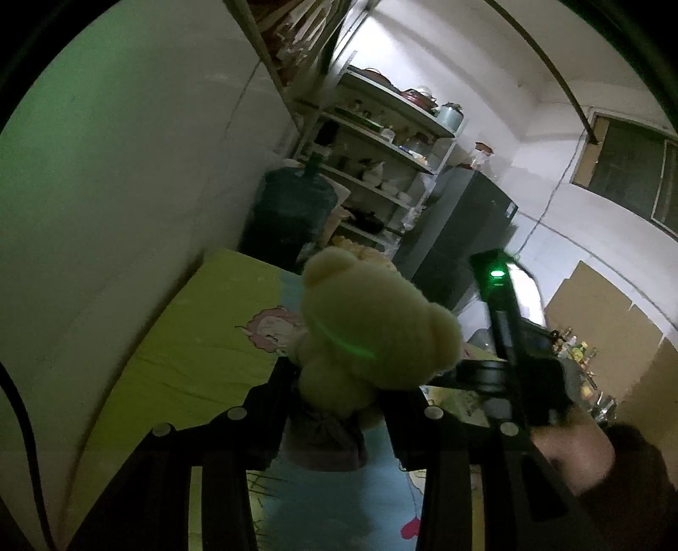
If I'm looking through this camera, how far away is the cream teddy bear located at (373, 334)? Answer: 7.9 centimetres
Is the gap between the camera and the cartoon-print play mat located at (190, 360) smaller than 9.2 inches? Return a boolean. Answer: true
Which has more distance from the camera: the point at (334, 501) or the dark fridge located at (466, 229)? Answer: the dark fridge located at (466, 229)
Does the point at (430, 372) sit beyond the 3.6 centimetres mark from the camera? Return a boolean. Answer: true
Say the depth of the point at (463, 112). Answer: 176.9 centimetres
